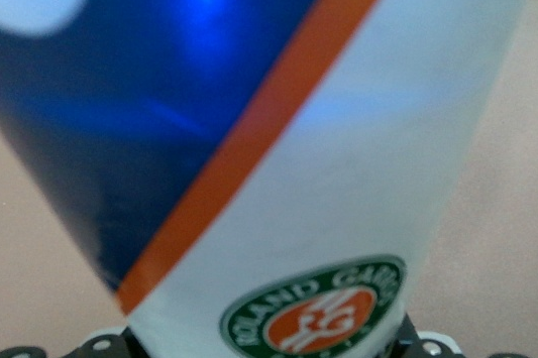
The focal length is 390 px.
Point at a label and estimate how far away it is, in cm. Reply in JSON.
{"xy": [306, 319], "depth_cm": 6.1}
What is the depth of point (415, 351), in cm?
11.4
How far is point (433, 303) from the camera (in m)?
0.180
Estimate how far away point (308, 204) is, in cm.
5.6
